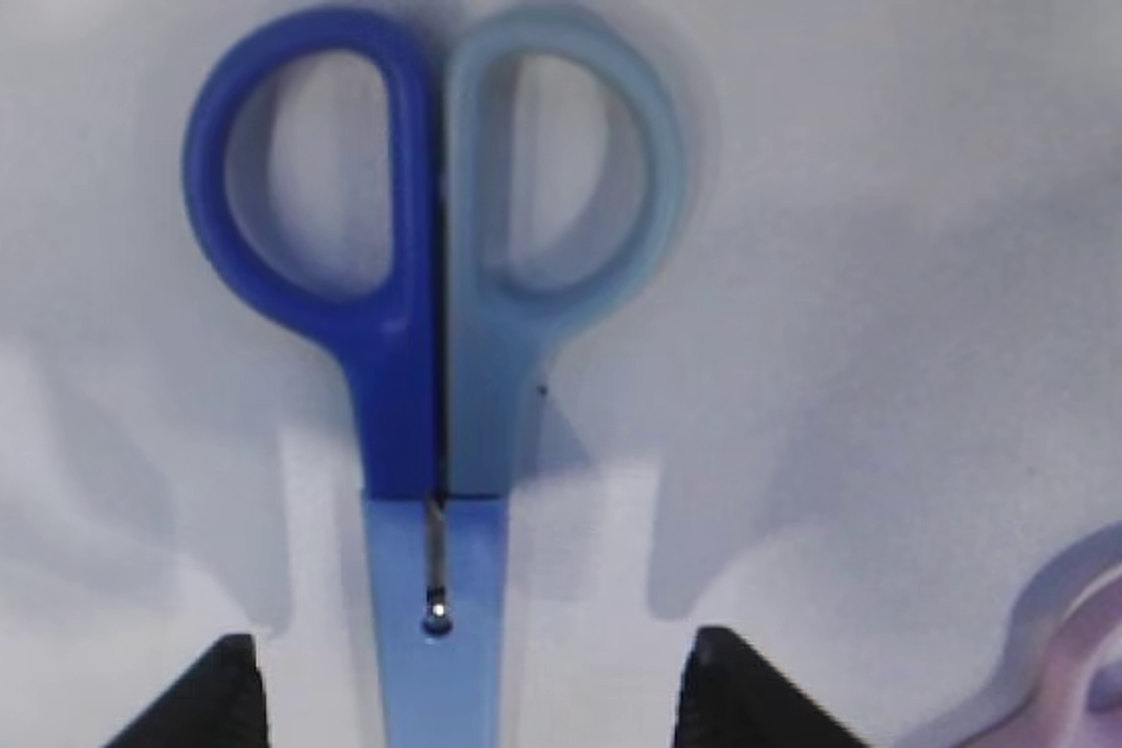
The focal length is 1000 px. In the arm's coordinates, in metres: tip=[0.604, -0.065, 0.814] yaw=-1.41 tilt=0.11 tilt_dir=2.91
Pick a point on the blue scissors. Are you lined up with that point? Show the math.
Blue scissors: pixel (442, 509)
Where the gripper would land: (468, 610)
Offset right in the image ≈ -0.004 m
Offset up in the image ≈ 0.016 m
Image right, in the arm's axes = (cos(yaw), sin(yaw)) = (cos(-1.41), sin(-1.41)) = (0.160, -0.987)
Image up, in the arm's axes = (-sin(yaw), cos(yaw)) = (0.987, 0.160)
Move = offset right × image right + offset up × image up = -0.004 × (0.160, -0.987) + 0.016 × (0.987, 0.160) = (0.015, 0.007) m
New position = tip + move = (0.604, -0.065) + (0.015, 0.007) = (0.619, -0.058) m
Length of the move = √(0.015² + 0.007²) = 0.017 m
Lined up (within 0.02 m)? 0.017 < 0.02, so yes
